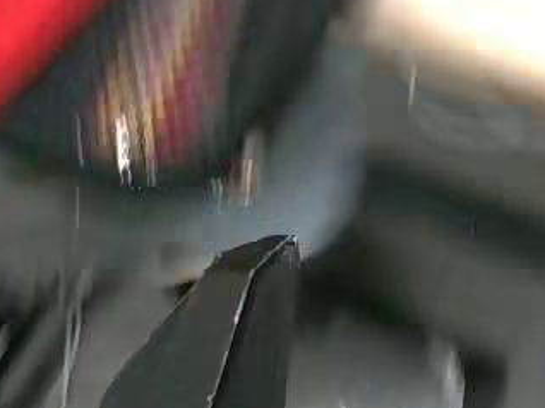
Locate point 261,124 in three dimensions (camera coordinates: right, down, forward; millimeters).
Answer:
(-3, -23, 193)

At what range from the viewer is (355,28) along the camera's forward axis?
197mm

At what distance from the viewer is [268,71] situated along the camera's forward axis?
186 mm

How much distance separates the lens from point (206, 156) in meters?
0.18

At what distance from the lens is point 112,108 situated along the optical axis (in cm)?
19.5

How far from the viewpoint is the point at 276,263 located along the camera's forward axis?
0.302 feet

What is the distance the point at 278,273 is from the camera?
0.09 metres

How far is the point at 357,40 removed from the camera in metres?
0.20

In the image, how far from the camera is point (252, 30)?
0.19 metres

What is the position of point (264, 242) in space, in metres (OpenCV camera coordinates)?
(-0.001, 0.006, 0.108)

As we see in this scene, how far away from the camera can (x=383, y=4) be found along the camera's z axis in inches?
7.69

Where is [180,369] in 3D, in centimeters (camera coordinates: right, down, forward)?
(-0.9, 1.6, 7.0)
